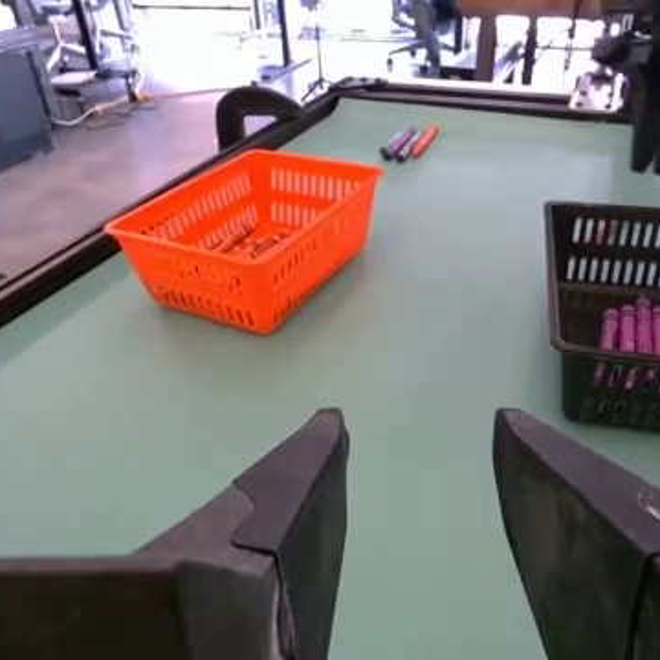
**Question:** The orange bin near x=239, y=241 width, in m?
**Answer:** 0.172

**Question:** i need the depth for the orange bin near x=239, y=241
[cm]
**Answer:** 45.4

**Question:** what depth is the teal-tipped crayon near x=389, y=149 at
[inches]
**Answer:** 23.9

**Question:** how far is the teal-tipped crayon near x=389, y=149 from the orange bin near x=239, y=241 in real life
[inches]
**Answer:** 8.9

